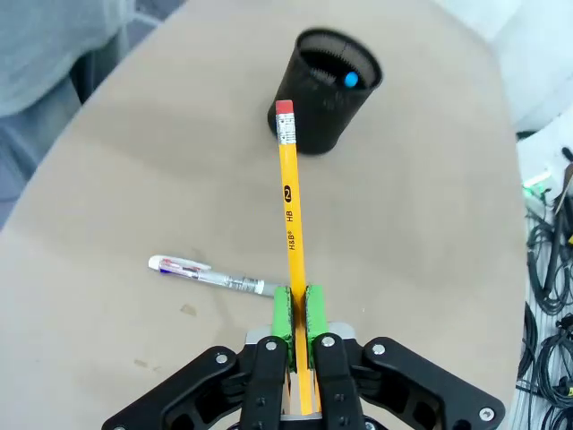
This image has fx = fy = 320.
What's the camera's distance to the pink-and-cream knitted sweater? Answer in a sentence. No pink-and-cream knitted sweater in view, so I can't say.
